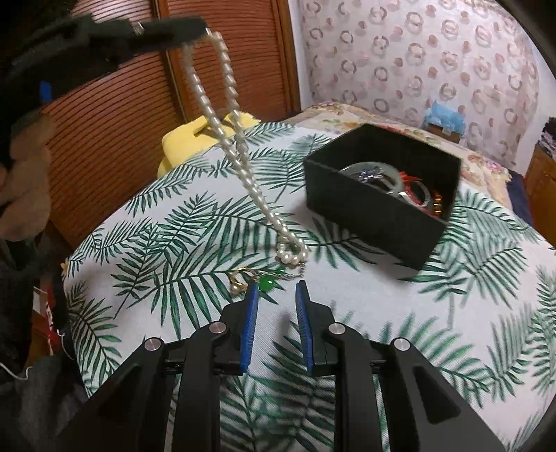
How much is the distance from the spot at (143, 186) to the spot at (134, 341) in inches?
31.6 in
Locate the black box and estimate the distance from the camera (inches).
(375, 212), 5.8 in
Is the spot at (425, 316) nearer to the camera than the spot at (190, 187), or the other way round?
the spot at (425, 316)
